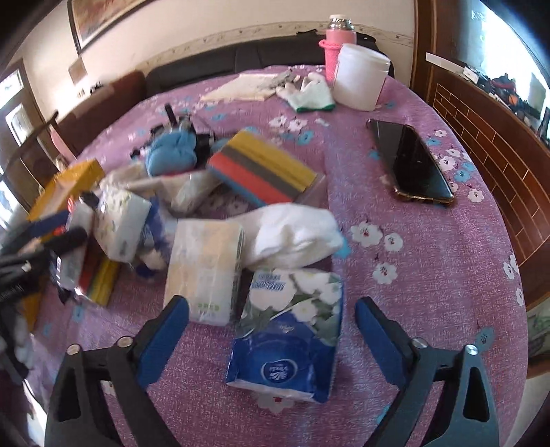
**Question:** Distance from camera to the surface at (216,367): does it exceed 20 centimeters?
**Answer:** No.

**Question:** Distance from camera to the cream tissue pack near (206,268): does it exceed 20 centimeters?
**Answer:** No.

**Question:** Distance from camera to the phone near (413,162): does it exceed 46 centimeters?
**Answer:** No.

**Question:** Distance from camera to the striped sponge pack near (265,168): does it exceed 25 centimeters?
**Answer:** No.

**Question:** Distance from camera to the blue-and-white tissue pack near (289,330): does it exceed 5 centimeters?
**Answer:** Yes.

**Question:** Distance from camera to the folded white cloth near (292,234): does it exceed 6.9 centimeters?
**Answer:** Yes.

